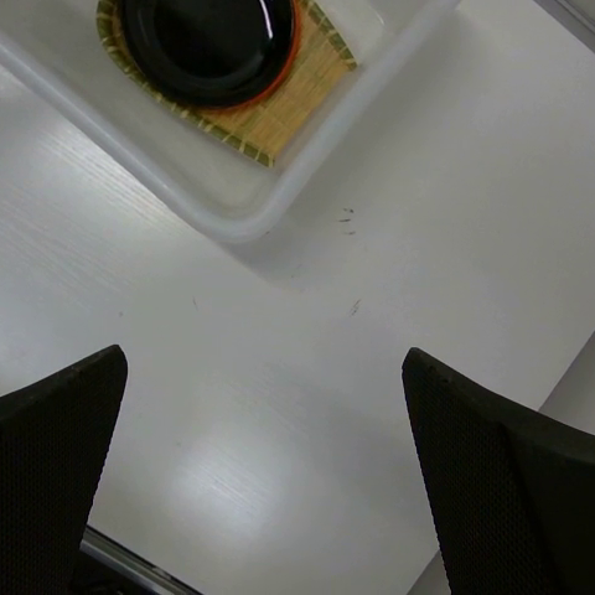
Looking at the tan woven tray near (259, 129), you'd find the gripper off to the right in this shot.
Increasing the gripper's distance from the black plate near (210, 52) requires a lateral move to the right.
